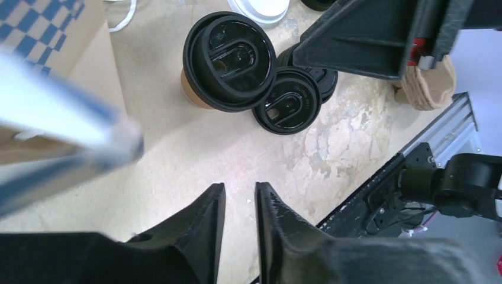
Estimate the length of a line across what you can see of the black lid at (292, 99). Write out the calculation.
Real span: about 8.4 cm
Edge pixels: (273, 132), (308, 73)
Span in the image = sqrt((308 - 273)^2 + (132 - 73)^2) = 69 px
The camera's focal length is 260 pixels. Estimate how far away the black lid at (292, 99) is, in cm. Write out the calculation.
Depth = focal length * real span / span in the image = 260 * 8.4 / 69 = 31.7 cm
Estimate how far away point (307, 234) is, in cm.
7.5
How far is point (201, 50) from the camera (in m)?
0.20
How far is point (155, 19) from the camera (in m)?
0.28
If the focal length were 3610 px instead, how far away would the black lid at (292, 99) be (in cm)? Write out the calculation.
Depth = focal length * real span / span in the image = 3610 * 8.4 / 69 = 439.5 cm
